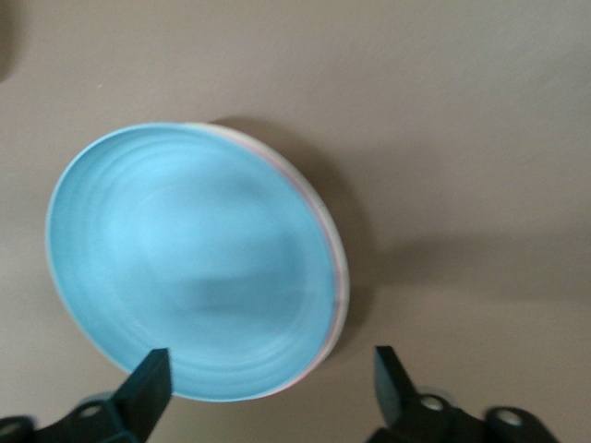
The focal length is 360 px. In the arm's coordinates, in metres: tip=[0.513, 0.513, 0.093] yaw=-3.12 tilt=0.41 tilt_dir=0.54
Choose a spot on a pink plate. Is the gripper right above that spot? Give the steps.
Pink plate: pixel (342, 287)
Going straight down, the gripper lands at: (318, 286)
Error right in the picture ≈ 0.016 m
Error up in the picture ≈ 0.003 m
Picture right, in the arm's axes = (cos(yaw), sin(yaw)) = (cos(-3.12), sin(-3.12)) = (-1.000, -0.022)
Picture up, in the arm's axes = (-sin(yaw), cos(yaw)) = (0.022, -1.000)
Move = error right · picture right + error up · picture up = 0.016 · (-1.000, -0.022) + 0.003 · (0.022, -1.000) = (-0.016, -0.003) m
Goal = tip + move = (0.513, 0.513) + (-0.016, -0.003) = (0.497, 0.510) m
Distance to move = √((-0.016)² + (-0.003)²) = 0.016 m
Lined up (within 0.02 m)? 0.016 < 0.02, so yes
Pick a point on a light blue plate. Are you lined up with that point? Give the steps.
Light blue plate: pixel (190, 263)
Going straight down, the gripper lands at: (318, 286)
Error right in the picture ≈ -0.094 m
Error up in the picture ≈ 0.002 m
Picture right, in the arm's axes = (cos(yaw), sin(yaw)) = (cos(-3.12), sin(-3.12)) = (-1.000, -0.022)
Picture up, in the arm's axes = (-sin(yaw), cos(yaw)) = (0.022, -1.000)
Move = error right · picture right + error up · picture up = -0.094 · (-1.000, -0.022) + 0.002 · (0.022, -1.000) = (0.094, 0.000) m
Goal = tip + move = (0.513, 0.513) + (0.094, 0.000) = (0.607, 0.513) m
Distance to move = √(0.094² + 0.000²) = 0.094 m
Lined up (within 0.02 m)? 0.094 ≥ 0.02, so no
